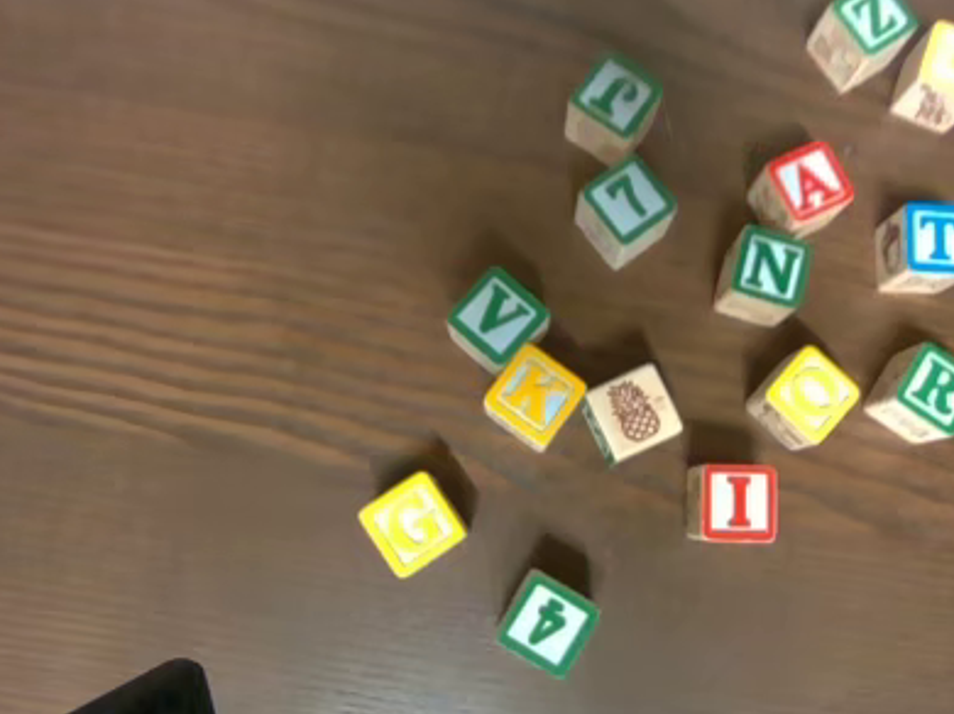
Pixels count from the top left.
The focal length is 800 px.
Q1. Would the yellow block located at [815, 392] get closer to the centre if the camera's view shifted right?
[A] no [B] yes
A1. B

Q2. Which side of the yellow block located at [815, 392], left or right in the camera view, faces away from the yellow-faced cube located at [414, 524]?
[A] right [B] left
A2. A

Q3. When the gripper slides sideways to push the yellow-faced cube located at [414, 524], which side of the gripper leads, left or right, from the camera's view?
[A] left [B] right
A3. A

